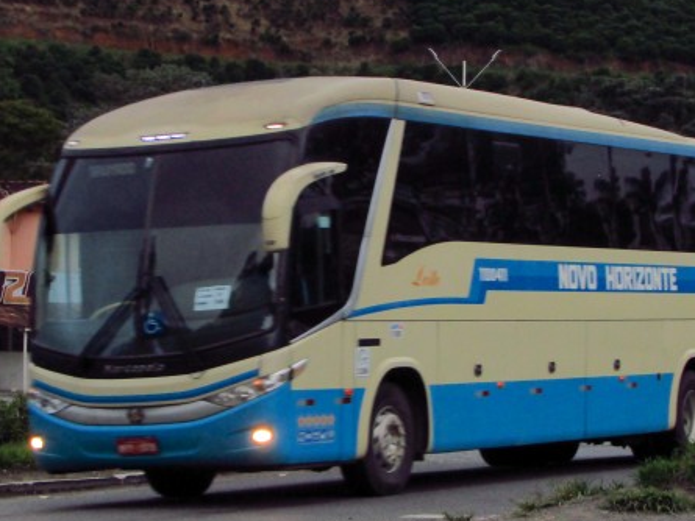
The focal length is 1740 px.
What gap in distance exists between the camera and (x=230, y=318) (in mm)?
15055

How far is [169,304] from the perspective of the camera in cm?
1514

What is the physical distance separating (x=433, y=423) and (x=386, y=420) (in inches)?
28.6

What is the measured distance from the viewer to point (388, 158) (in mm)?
16506

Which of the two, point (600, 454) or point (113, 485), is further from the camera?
point (600, 454)

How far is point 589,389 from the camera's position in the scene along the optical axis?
19.5m

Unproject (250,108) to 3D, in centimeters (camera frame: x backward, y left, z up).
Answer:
(-1584, 88, 138)

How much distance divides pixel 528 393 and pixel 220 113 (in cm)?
489

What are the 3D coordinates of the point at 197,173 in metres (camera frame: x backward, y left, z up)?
(-15.56, 1.33, 0.77)

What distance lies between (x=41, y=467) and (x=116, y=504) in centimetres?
134

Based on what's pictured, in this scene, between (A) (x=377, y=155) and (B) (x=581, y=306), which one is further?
(B) (x=581, y=306)

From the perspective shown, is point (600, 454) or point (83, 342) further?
point (600, 454)

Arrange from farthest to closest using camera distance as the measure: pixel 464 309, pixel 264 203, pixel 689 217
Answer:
1. pixel 689 217
2. pixel 464 309
3. pixel 264 203

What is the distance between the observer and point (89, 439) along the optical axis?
604 inches

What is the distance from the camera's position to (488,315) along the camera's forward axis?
58.6 ft

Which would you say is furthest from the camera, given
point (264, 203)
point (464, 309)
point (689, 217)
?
point (689, 217)

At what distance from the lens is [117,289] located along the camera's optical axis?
50.4ft

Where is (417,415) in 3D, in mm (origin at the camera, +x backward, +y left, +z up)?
(-17012, -686, -1518)

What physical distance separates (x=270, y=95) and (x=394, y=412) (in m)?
3.22

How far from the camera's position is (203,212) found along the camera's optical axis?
50.4ft

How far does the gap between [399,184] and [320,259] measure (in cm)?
143

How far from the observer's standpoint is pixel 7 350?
4972 centimetres

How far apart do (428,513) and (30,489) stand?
5.95 meters
